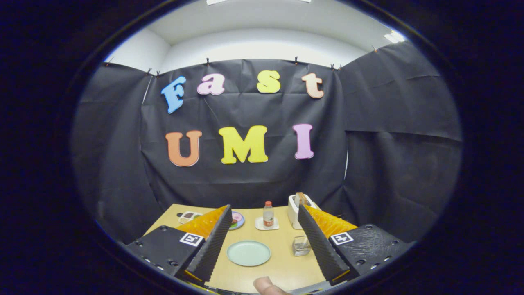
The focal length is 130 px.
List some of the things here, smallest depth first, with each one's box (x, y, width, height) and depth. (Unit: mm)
- bottle with red cap: [263, 201, 11, 26], 597 mm
- white plastic object: [288, 194, 31, 36], 635 mm
- white plastic object: [255, 217, 25, 13], 669 mm
- colorful round plate: [229, 211, 16, 19], 738 mm
- blue foam letter: [161, 76, 25, 38], 798 mm
- pink foam letter: [197, 73, 28, 22], 867 mm
- yellow foam letter: [257, 70, 24, 23], 941 mm
- yellow foam letter: [219, 125, 49, 39], 959 mm
- pink foam letter: [293, 124, 21, 35], 999 mm

